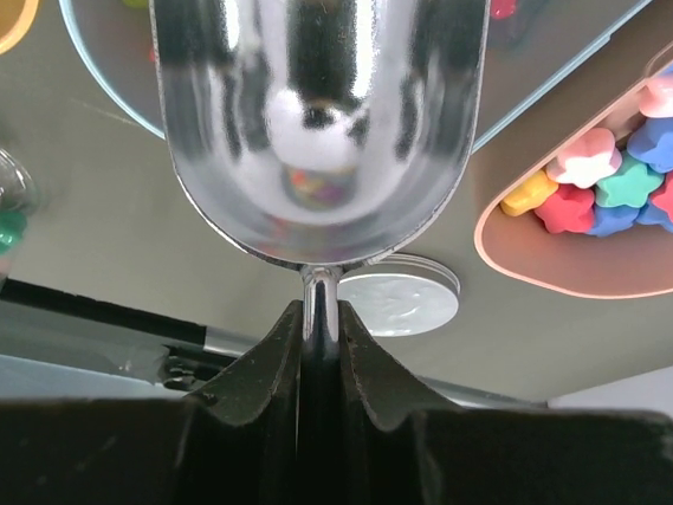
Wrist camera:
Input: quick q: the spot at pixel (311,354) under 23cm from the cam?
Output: yes
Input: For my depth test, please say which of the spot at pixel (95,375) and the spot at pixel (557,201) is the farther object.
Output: the spot at pixel (95,375)
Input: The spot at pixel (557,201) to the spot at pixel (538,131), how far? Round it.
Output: 5cm
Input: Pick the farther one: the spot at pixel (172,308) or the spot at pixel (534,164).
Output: the spot at pixel (172,308)
